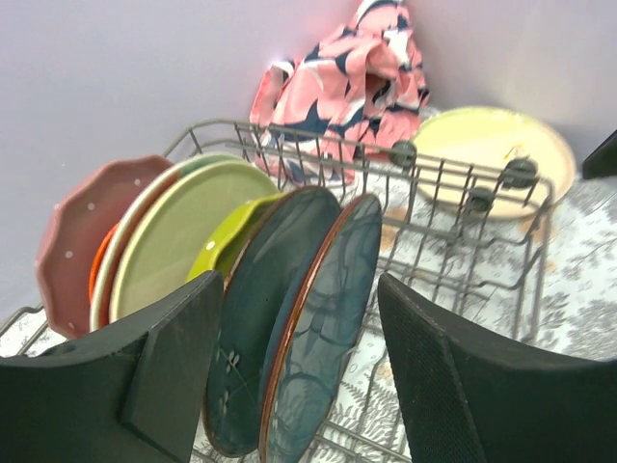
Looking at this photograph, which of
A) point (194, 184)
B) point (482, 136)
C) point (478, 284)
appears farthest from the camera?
point (482, 136)

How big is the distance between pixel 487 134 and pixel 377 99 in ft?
0.538

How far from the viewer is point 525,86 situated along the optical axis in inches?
20.09

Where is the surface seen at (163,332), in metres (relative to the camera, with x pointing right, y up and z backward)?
(-0.033, -0.024, -0.091)

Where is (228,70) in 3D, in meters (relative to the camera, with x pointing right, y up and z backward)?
(-0.096, 0.219, -0.503)

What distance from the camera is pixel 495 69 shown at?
0.530 metres

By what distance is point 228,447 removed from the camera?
0.250 m

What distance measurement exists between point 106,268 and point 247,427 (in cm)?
14.6

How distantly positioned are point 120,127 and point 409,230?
0.370 m

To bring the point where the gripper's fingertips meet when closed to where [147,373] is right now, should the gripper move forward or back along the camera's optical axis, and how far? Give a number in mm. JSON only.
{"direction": "back", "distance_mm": 67}

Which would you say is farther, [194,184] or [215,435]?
[194,184]

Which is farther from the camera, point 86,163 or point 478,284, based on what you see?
point 86,163

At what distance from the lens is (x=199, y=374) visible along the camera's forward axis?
121 millimetres

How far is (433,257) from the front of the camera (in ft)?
1.427

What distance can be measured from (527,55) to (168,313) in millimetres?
568

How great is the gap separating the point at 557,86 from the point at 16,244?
698mm

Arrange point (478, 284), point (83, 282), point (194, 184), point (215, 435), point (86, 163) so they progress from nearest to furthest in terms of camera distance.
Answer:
point (215, 435) → point (194, 184) → point (83, 282) → point (478, 284) → point (86, 163)

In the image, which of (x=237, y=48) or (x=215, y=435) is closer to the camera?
(x=215, y=435)

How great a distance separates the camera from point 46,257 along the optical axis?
0.286m

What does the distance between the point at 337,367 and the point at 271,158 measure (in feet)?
1.028

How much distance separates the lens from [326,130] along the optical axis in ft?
1.669

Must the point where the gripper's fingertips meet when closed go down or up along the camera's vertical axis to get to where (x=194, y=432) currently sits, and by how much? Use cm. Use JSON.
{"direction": "down", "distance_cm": 4.3}

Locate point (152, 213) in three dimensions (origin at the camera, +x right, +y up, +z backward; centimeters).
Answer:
(-9.6, 1.4, -24.5)

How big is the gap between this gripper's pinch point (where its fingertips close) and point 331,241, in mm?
69

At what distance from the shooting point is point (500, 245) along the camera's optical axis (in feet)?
1.416

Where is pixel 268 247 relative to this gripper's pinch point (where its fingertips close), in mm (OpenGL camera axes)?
(-19, 10, -88)

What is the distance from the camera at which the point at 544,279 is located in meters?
0.402
